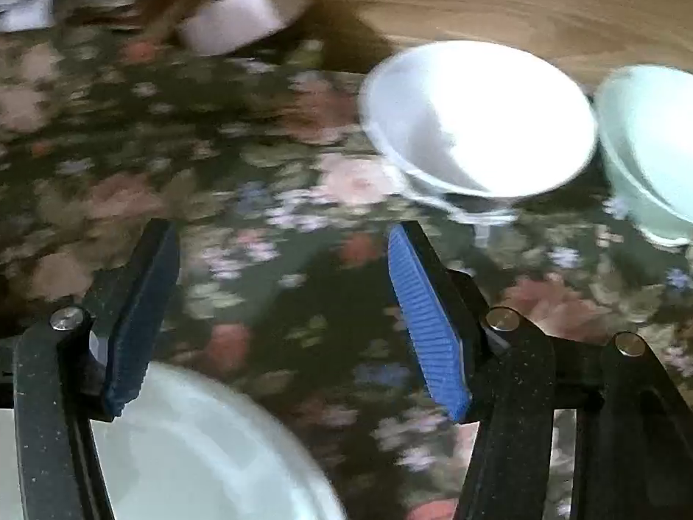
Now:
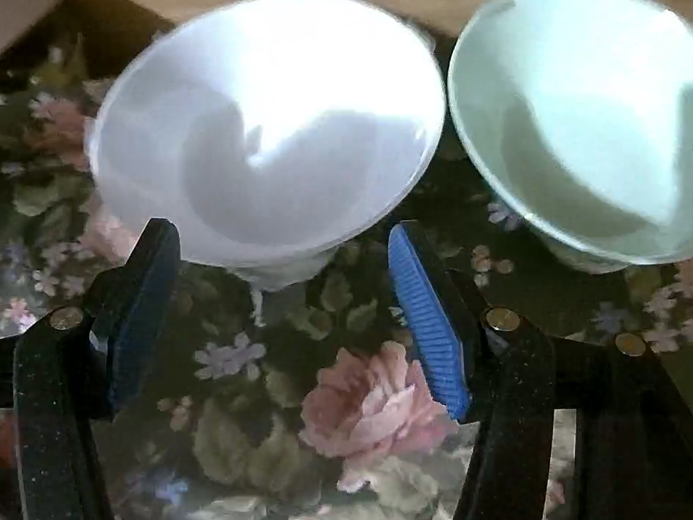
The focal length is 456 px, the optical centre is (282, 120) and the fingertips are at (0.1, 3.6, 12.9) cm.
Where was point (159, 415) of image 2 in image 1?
[384, 319]
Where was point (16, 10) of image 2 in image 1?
[290, 3]
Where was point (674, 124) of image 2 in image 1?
out of view
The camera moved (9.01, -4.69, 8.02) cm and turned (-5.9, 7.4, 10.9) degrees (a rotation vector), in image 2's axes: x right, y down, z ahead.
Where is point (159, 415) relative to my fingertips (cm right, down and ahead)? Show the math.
In image 1: (384, 319)
Lens distortion: too large to triangulate
Depth ≈ 14.9 cm
Right of the camera ≈ -4.9 cm
Down from the camera ≈ 11.8 cm
From the fingertips = (right, down, depth) − fingertips = (-4.9, 11.8, 14.9) − (0.1, 3.6, 12.9) = (-5.0, 8.2, 2.0) cm
Is that point where the fingertips would close? no
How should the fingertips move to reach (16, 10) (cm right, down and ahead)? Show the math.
In image 1: (290, 3)
Lens distortion: too large to triangulate
Depth ≈ 21.1 cm
Right of the camera ≈ -14.4 cm
Down from the camera ≈ -5.9 cm
From the fingertips = (right, down, depth) − fingertips = (-14.4, -5.9, 21.1) − (0.1, 3.6, 12.9) = (-14.5, -9.5, 8.2) cm
Is that point where the fingertips would close? no
